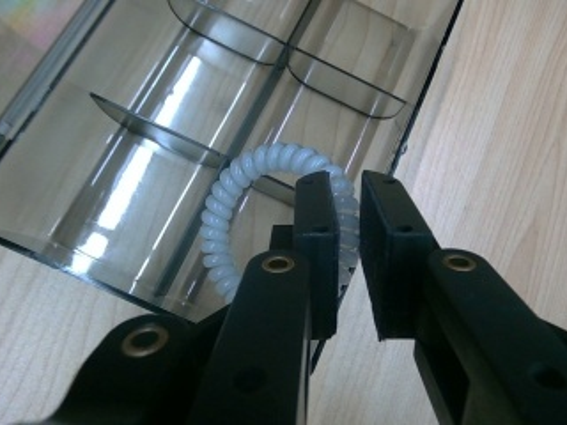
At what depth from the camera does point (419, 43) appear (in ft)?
0.670

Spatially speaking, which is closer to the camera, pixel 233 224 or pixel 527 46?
pixel 233 224

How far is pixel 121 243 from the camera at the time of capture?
0.571ft

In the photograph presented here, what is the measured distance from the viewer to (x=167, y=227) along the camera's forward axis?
17.7 centimetres

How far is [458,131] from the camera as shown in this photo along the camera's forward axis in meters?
0.196

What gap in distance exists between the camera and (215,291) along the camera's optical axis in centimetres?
17.3

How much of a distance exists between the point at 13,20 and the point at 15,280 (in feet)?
0.397

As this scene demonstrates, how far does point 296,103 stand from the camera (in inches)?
7.53

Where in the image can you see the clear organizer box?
(121, 133)

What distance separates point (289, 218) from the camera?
0.594ft

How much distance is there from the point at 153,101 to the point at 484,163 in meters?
0.169

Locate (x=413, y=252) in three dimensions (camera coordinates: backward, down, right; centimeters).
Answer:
(-7.8, 0.8, 2.7)

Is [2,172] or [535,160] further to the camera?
[535,160]

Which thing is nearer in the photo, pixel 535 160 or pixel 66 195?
pixel 66 195

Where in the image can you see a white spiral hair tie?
(231,199)

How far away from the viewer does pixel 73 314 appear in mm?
168

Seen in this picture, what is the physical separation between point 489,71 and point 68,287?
0.774 ft

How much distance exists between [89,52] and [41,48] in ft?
0.070

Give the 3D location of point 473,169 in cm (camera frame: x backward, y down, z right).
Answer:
(-19.3, -2.3, 10.0)
